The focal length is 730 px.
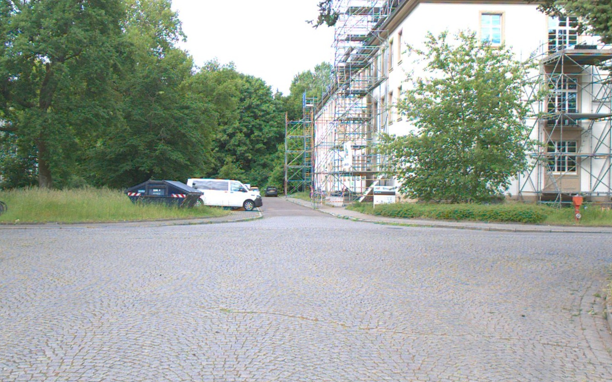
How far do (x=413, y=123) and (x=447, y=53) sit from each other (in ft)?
15.3

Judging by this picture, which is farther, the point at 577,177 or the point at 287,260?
the point at 577,177

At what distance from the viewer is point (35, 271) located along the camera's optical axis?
13.0 metres

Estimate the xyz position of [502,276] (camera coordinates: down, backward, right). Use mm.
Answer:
(1473, -13387, 3540)

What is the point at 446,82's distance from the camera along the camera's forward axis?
139ft

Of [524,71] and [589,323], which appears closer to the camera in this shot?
[589,323]

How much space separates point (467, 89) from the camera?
115 feet

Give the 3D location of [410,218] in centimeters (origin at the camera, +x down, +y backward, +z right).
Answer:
(124, -3480, 496)

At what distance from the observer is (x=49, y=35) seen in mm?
45181

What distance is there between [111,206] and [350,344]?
26791 millimetres

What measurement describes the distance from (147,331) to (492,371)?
3.46 metres

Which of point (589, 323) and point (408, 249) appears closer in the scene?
point (589, 323)

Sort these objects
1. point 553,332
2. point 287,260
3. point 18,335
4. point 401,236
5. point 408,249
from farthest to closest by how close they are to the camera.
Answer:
point 401,236
point 408,249
point 287,260
point 553,332
point 18,335

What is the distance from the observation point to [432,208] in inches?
1357

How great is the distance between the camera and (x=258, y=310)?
8.93 m

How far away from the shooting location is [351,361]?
21.0 feet

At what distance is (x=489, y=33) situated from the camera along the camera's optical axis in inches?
1685

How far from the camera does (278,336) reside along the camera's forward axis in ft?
24.0

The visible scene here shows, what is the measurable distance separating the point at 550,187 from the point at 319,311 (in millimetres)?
36884

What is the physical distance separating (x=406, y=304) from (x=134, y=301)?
3.58m

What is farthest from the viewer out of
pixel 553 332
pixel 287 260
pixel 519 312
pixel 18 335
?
pixel 287 260

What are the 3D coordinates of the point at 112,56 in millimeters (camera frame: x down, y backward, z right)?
(-8590, -47946, -12912)

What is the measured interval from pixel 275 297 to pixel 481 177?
3453 centimetres
